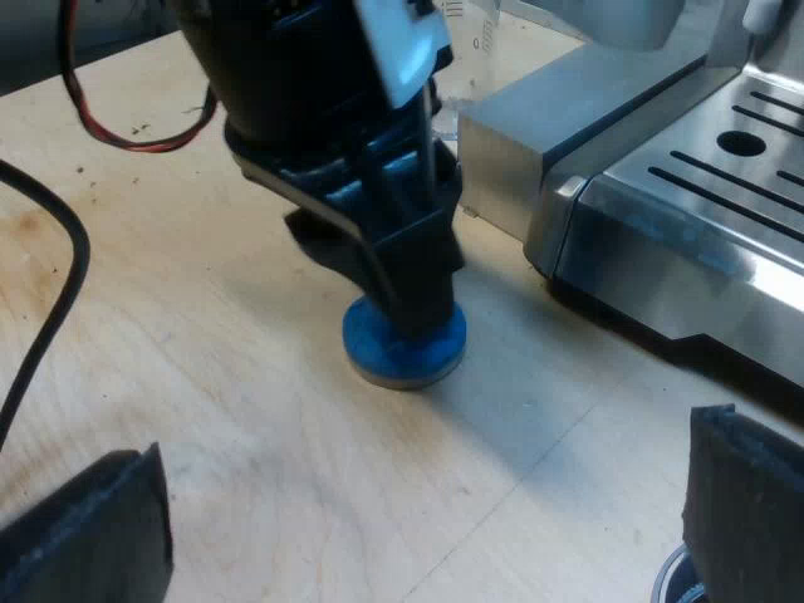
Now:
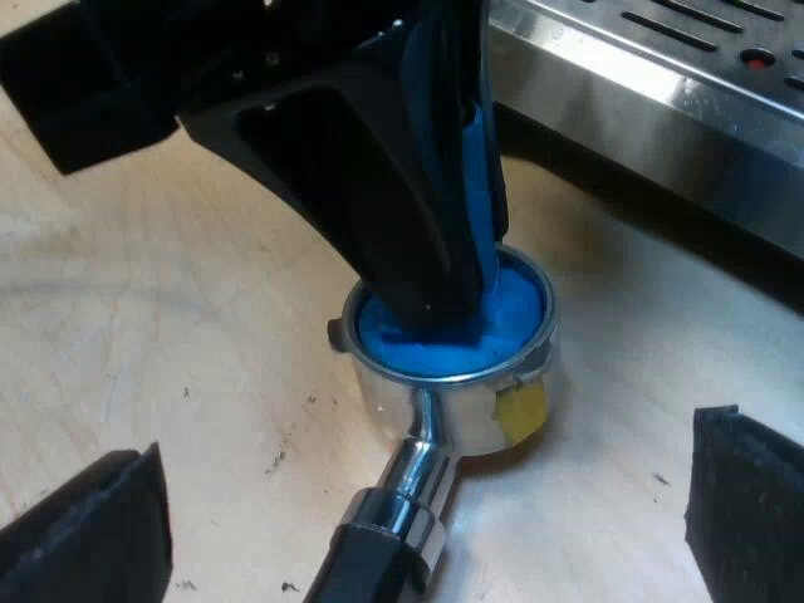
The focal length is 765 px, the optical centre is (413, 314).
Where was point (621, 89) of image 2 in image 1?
out of view
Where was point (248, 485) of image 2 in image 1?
out of view
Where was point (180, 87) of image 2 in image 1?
moved
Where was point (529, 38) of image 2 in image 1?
[751, 280]
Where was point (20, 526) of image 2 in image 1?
on the gripper
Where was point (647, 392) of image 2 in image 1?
out of view
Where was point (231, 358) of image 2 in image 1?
out of view
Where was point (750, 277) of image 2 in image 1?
out of view
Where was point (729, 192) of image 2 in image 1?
out of view
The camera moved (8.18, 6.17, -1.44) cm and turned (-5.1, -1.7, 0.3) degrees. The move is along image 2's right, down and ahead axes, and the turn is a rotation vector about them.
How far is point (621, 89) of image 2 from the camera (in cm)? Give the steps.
Match in image 1: out of view, so can't triangulate
Depth ≈ 25.3 cm
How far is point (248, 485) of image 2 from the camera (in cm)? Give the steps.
Match in image 1: out of view, so can't triangulate
Depth ≈ 22.2 cm
